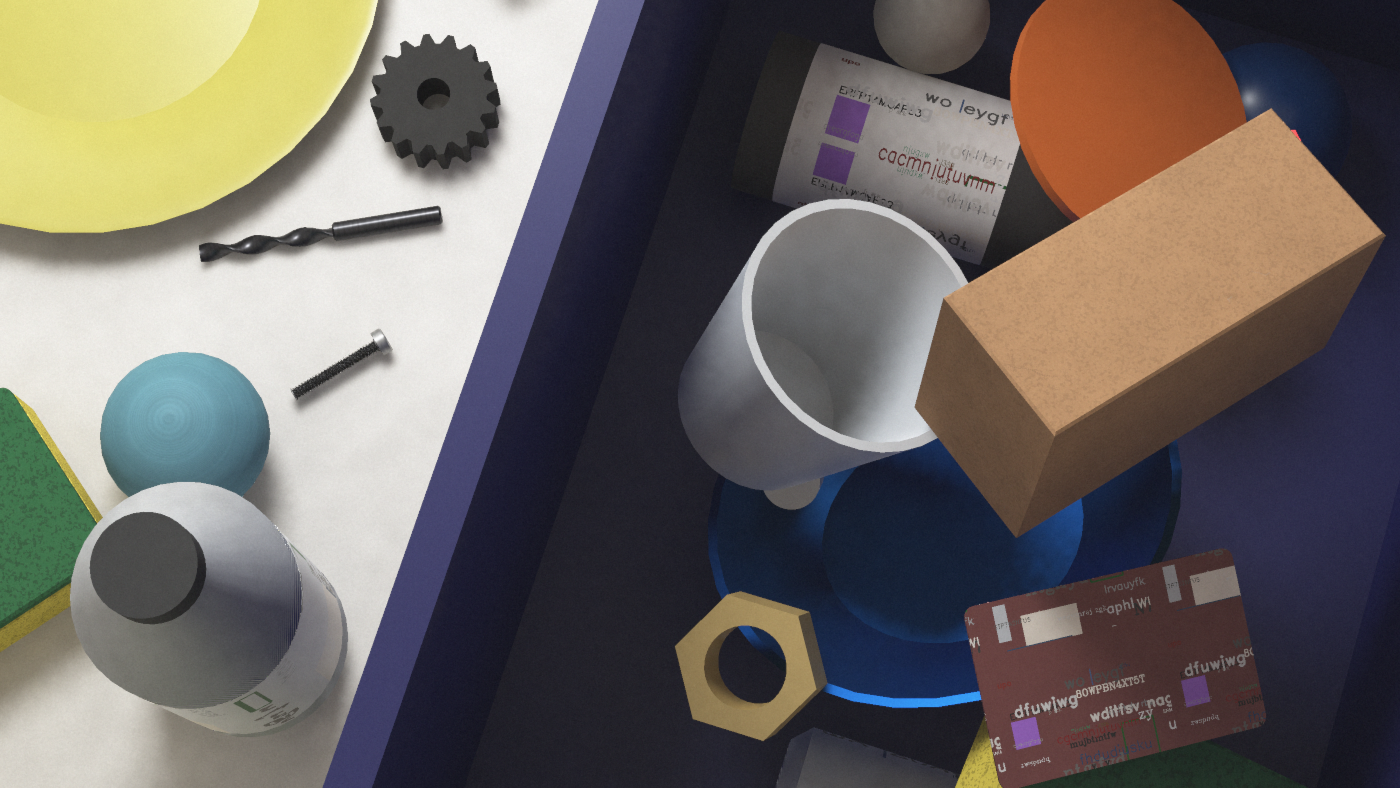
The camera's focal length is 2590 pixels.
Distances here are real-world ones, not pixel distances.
distance from point (1156, 730) to point (385, 594) is roughly 0.281 metres
The camera sees the card at pixel (1114, 668) at a depth of 0.758 metres.
Measured from the camera, the bottle at pixel (208, 611) is 0.743 metres away.
The box at pixel (1143, 320) sits 0.698 metres from the camera.
Of point (979, 45) and point (480, 351), the one farther from the camera is point (979, 45).
The distance from the camera to point (1156, 730) is 0.760 metres.
The camera is separated from the coaster at pixel (1115, 96) by 0.845 metres.
The 3D distance between the coaster at pixel (1115, 96) and point (1200, 53) comes to 0.043 metres.
